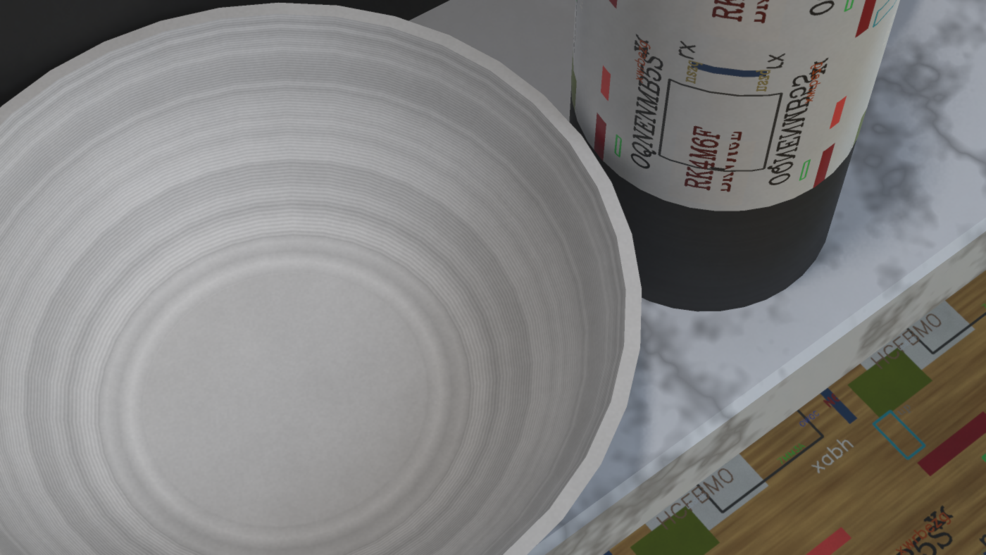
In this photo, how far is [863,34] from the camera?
297 millimetres

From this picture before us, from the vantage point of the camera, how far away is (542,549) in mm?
341

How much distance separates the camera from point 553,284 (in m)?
0.34

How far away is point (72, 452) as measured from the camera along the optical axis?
341mm

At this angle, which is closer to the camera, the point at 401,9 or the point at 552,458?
the point at 552,458

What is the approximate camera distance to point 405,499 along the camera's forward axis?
0.34 m

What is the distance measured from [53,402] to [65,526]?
3.0 centimetres

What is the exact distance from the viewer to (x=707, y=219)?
336 mm

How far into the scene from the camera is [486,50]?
0.41 m

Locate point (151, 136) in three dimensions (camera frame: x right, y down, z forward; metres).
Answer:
(-0.073, -0.030, 0.362)

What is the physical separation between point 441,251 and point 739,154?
3.00 inches

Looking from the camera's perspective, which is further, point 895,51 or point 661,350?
point 895,51

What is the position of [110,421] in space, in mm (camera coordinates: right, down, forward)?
(-79, 30, 350)

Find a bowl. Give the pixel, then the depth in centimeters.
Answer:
(302,295), 36.6 centimeters

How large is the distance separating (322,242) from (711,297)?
85mm

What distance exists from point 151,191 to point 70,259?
2.3 cm

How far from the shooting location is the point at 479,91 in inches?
13.80

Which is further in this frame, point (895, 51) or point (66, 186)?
point (895, 51)
